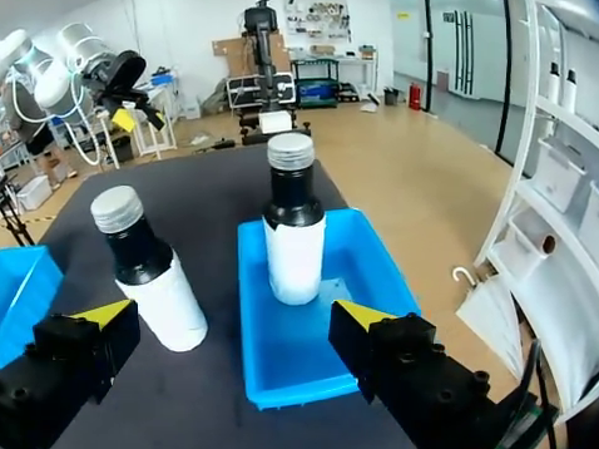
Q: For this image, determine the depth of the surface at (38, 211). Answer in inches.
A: 66.9 inches from the camera.
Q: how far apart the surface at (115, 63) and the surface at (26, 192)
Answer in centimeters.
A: Around 275.7 centimeters, point to point.
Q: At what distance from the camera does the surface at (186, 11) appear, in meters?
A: 2.808 meters from the camera.
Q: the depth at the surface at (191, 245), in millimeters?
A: 411 millimeters.
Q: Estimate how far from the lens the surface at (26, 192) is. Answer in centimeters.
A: 161.1 centimeters, roughly.
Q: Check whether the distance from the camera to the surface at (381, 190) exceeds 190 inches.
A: no
